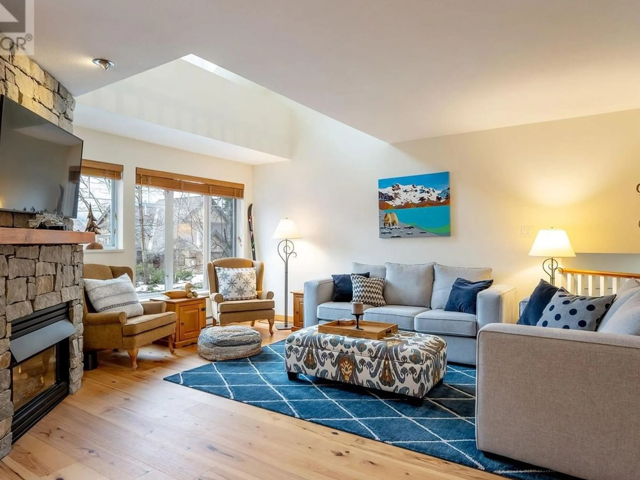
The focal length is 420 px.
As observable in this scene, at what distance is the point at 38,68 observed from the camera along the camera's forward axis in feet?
9.44

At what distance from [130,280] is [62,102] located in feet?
5.93

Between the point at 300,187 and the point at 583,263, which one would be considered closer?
the point at 583,263

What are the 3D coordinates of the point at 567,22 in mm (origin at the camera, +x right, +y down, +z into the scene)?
(1421, -1251, 2356)

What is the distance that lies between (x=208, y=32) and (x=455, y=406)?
2.88m

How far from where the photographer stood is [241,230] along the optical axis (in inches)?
253

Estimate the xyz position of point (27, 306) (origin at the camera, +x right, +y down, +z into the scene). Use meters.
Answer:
(-1.80, 0.41, 2.64)

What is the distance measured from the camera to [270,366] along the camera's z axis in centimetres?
389

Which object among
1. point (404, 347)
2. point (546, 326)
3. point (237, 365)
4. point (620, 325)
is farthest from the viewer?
point (237, 365)

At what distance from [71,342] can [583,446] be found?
3.41m

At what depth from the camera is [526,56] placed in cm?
280

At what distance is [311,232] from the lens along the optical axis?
6.00m

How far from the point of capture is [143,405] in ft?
9.79

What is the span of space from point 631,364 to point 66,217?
357cm

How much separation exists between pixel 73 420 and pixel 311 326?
196 centimetres

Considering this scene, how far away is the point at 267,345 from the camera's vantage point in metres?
4.74

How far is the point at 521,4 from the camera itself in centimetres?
218

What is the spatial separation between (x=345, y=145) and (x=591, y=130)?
9.32ft

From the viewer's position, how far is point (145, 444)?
7.94 feet

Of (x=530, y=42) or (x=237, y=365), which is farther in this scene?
(x=237, y=365)

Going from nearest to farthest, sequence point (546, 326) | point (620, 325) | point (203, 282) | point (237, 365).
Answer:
point (620, 325), point (546, 326), point (237, 365), point (203, 282)

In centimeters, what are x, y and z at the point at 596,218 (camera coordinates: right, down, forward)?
(276, -21, 408)

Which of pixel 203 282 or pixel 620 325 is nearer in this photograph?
pixel 620 325
